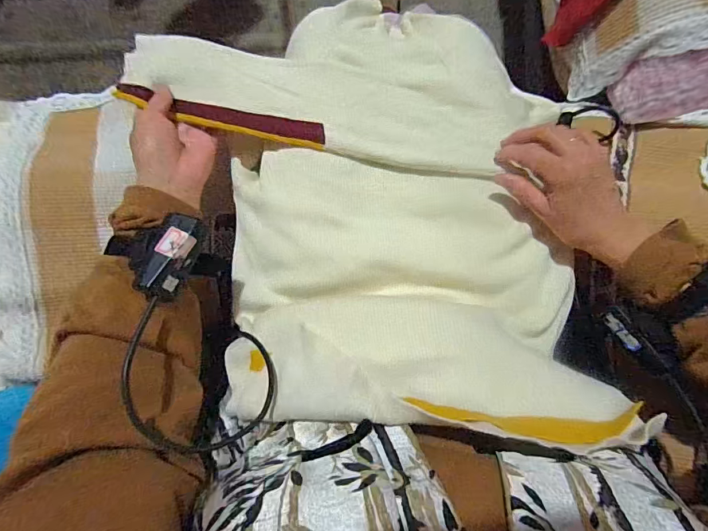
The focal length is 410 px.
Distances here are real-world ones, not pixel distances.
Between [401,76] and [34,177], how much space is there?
39.3 centimetres

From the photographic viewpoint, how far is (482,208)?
0.418 m

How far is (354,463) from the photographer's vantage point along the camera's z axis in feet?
0.762

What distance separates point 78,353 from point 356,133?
31.9cm

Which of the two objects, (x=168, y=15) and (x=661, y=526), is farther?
(x=168, y=15)

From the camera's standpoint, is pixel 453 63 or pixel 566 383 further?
pixel 453 63

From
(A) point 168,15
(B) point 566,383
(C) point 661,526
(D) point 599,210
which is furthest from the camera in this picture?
(A) point 168,15

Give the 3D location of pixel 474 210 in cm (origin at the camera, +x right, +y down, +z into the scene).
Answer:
(12.6, -5.7, 41.9)

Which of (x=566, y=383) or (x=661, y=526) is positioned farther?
(x=566, y=383)

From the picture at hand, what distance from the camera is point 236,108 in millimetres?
432

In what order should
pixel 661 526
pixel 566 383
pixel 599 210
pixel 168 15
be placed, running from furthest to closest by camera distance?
pixel 168 15 > pixel 599 210 > pixel 566 383 > pixel 661 526

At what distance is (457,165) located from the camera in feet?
1.388

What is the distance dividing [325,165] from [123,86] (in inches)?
8.08

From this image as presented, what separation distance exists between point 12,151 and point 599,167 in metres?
0.582

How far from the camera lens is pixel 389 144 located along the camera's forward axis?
1.415 ft

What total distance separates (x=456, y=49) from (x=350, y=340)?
33.4 cm

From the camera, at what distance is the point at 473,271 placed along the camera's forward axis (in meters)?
0.410

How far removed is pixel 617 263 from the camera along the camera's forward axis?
347mm

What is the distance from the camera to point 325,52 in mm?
440

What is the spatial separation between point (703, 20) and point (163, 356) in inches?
23.23

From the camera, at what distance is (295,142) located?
1.411ft

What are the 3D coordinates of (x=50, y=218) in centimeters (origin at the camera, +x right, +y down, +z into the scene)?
(-30.7, -4.8, 43.3)

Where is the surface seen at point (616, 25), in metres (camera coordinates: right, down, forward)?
(0.286, -0.262, 0.431)
